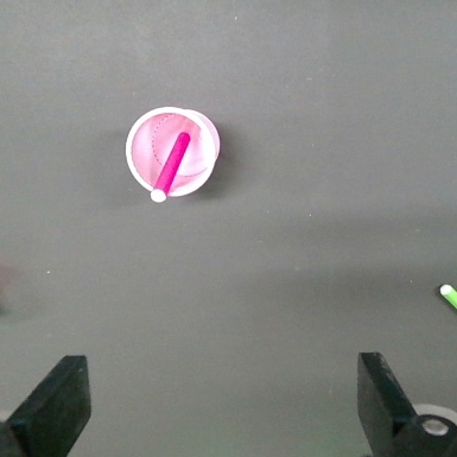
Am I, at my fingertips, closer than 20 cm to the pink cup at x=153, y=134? no
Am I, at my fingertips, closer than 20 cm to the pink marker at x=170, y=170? no
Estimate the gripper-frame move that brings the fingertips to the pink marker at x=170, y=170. left 7.7 cm, then up 7.6 cm, then forward 31.9 cm
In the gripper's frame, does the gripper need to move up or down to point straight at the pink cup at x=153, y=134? up
